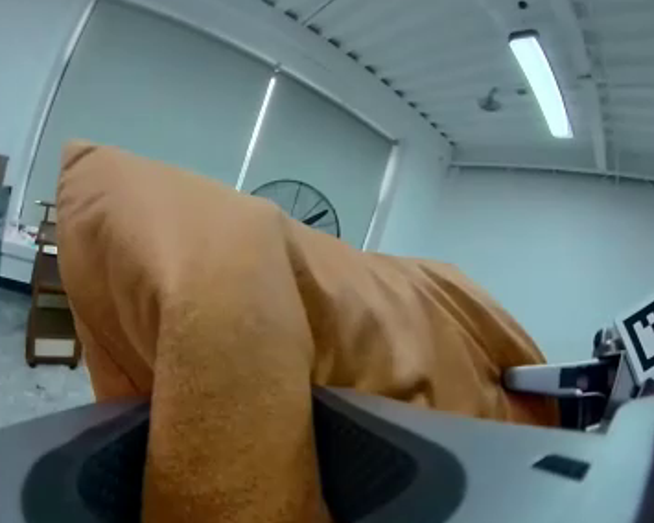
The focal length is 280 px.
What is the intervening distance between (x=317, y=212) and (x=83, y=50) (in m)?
2.338

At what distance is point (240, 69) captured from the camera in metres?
2.154

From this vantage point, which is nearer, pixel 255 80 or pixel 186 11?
pixel 186 11

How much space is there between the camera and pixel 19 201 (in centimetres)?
124.7

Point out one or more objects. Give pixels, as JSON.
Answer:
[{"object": "pillow", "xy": [240, 496]}]

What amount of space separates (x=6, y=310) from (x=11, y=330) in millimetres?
280

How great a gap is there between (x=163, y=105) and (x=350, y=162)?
208.4 cm

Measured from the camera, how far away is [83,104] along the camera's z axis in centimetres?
142.6

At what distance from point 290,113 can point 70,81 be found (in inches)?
79.46

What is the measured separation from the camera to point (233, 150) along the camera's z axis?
90.75 inches

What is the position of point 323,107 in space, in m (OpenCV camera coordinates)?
(0.029, -1.630, 2.782)

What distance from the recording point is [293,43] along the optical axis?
83.87 inches

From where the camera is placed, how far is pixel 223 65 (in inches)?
80.80

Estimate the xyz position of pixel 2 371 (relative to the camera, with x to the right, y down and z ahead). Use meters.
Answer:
(-1.476, 0.573, 0.691)

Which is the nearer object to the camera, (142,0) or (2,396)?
(2,396)

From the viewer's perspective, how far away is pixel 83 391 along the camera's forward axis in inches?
37.47

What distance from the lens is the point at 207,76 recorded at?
1990 mm

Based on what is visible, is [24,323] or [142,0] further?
[142,0]
